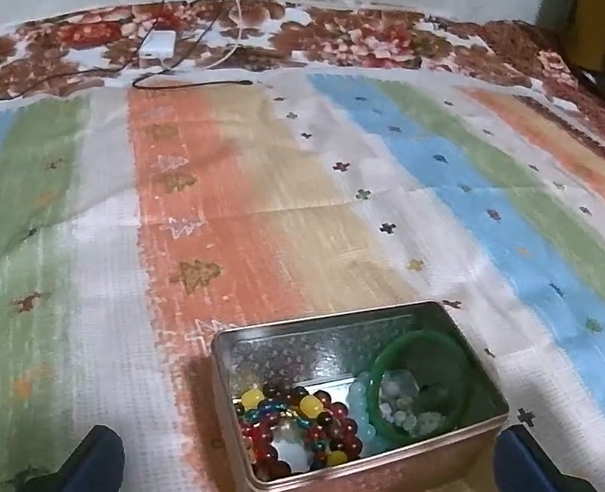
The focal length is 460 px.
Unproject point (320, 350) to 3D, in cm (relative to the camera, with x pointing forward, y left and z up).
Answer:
(26.9, -1.1, -6.2)

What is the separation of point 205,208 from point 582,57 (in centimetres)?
123.2

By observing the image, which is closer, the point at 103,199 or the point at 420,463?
the point at 420,463

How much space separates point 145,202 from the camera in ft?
1.411

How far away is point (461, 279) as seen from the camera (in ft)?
1.303

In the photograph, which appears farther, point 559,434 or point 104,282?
point 104,282

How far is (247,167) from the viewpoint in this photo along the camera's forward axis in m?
0.510

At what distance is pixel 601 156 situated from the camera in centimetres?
76.6

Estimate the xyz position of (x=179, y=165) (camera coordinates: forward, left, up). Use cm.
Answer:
(50.9, 14.0, 9.4)

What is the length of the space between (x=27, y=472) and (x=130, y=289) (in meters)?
0.170

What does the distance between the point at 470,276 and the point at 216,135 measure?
14.08 inches

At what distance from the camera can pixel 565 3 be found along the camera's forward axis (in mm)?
1252

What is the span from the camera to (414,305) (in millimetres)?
271

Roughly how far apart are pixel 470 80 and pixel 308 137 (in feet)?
1.918

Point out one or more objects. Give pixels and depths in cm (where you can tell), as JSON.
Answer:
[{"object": "green bangle", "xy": [378, 378]}, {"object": "white charger", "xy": [159, 45], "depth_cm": 84.3}, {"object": "metal tin", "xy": [375, 484], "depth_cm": 20.1}, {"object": "striped cloth", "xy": [336, 229], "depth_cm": 43.7}]

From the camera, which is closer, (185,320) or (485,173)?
(185,320)

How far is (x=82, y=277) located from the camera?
13.65 inches

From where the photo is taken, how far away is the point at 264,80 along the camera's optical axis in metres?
0.761
